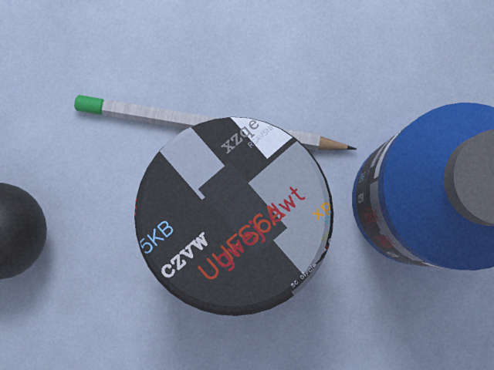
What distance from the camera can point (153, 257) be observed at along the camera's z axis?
29.0cm

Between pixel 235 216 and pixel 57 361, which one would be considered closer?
pixel 235 216

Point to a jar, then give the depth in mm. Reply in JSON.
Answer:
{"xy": [234, 216], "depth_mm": 291}

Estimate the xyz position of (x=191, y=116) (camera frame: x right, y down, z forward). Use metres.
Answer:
(-0.026, -0.032, 0.386)

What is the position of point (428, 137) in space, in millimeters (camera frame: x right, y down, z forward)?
(63, -16, 290)

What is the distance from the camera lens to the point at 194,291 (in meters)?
0.289

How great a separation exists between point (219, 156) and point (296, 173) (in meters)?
0.027

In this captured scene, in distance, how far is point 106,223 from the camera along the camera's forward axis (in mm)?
390

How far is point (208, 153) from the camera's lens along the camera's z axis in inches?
11.53

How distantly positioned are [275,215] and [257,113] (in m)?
0.112

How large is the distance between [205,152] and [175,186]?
16 mm

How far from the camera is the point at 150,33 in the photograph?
0.396m

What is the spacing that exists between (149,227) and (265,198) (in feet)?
0.137

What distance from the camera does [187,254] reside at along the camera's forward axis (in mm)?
290

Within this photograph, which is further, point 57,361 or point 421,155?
point 57,361

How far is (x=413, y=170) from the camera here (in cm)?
28.8

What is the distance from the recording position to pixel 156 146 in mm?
392
